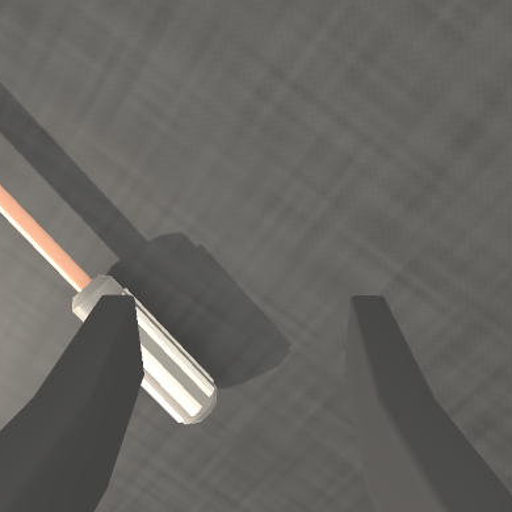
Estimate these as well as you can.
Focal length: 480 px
To line the gripper up with the screwdriver at pixel (159,347), it needs to move 3.2 cm to the left.
The sideways and vertical offset from the gripper's axis to the surface at (428,218) is 5.6 cm to the right and 0.0 cm up.
Seen from the wrist camera, the surface at (233,453) is offset from the fingertips by 0.9 cm to the left.
As shown by the wrist cam, the gripper reaches the screwdriver at pixel (159,347) in aim by moving down.
Relative to the jaws, the side-to-side position of the surface at (28,187) is 7.9 cm to the left.
